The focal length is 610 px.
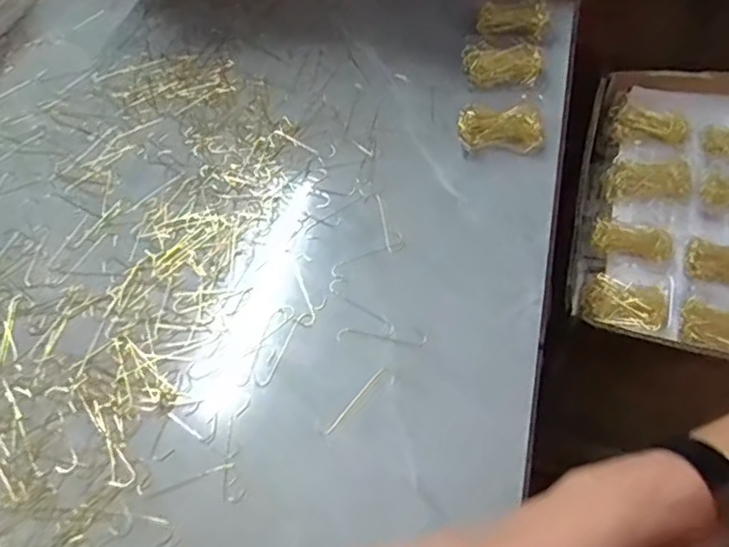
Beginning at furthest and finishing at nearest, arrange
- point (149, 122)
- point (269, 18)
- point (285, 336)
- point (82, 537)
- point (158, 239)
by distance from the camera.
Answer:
point (269, 18), point (149, 122), point (158, 239), point (285, 336), point (82, 537)

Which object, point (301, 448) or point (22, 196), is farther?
point (22, 196)

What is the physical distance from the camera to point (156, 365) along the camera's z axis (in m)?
0.446

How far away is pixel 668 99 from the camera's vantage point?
686mm

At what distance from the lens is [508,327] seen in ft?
1.441

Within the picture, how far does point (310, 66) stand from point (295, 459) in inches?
15.82

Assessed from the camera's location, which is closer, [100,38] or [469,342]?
[469,342]

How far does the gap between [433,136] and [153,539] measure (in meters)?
0.381

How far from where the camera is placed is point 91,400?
17.06 inches

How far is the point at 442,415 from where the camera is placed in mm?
406

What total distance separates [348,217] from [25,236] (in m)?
0.270

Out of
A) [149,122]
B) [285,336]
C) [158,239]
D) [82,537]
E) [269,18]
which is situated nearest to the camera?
[82,537]

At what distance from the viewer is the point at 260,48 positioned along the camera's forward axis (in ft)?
2.131

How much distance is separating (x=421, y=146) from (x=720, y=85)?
0.367m

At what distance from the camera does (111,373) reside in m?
0.444

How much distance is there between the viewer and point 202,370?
44.0 cm

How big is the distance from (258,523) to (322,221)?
237 millimetres

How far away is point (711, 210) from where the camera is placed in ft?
1.979

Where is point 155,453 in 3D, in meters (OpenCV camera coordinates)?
(-0.137, 0.118, 0.409)

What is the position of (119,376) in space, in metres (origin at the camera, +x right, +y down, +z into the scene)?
(-0.172, 0.072, 0.442)

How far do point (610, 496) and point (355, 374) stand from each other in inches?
7.05

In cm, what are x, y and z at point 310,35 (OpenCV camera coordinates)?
(-5.7, -25.3, 65.6)

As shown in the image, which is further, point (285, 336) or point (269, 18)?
point (269, 18)
